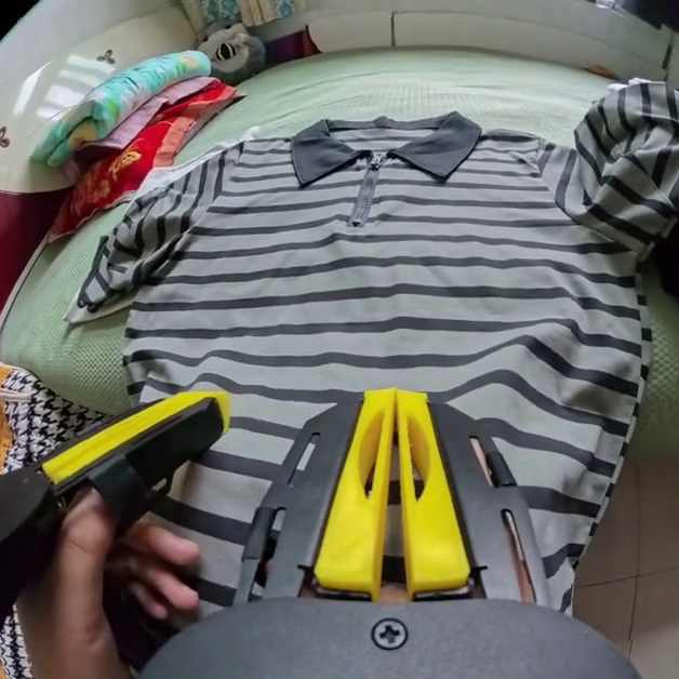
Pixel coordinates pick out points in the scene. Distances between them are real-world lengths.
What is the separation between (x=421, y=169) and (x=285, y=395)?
32.6 centimetres

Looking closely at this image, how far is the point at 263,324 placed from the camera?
0.299 meters

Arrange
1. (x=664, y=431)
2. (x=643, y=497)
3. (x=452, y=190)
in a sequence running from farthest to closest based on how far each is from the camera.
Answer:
(x=643, y=497)
(x=452, y=190)
(x=664, y=431)

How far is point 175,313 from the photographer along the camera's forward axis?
1.127ft

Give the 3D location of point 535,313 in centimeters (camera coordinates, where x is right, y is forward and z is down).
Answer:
(15.9, 21.7, -2.9)

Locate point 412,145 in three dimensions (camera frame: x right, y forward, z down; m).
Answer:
(0.089, 0.389, -0.282)

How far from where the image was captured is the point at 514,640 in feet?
0.091

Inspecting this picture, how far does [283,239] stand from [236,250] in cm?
6.2

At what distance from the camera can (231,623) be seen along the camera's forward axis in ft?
0.128

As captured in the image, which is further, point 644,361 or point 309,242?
point 309,242

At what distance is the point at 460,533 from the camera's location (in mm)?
56

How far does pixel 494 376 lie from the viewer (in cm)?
18.7

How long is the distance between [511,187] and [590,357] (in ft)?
0.772

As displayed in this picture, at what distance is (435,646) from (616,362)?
0.260 meters

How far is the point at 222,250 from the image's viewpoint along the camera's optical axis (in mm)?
370

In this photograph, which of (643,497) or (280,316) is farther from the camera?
(643,497)

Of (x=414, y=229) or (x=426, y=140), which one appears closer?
(x=414, y=229)

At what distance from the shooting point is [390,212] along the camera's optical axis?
0.328m

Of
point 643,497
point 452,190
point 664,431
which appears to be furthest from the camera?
point 643,497

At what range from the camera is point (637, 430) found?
0.183m

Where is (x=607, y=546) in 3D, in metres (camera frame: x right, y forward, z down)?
(0.610, 0.394, 0.454)

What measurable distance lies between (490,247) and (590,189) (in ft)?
0.577

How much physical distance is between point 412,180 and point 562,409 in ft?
1.033
